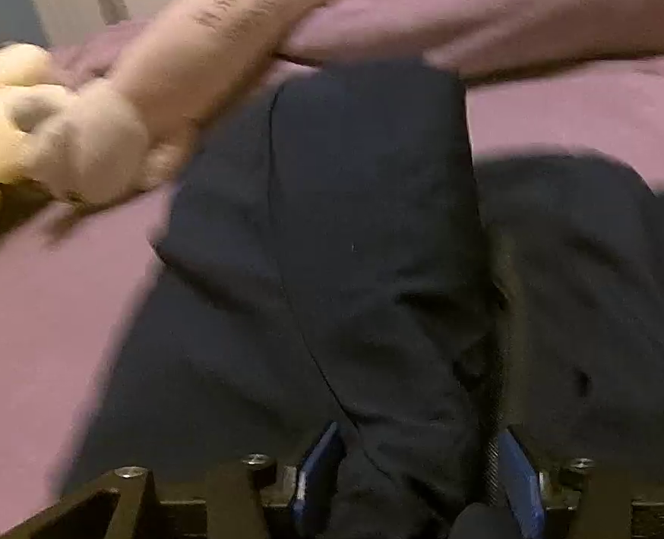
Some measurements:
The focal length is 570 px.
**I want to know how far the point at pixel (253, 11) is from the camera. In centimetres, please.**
Approx. 68.5 cm.

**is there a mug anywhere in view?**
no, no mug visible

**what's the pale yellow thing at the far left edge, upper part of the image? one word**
plush

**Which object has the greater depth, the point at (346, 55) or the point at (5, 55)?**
The point at (5, 55).

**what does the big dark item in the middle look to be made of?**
woven fabric

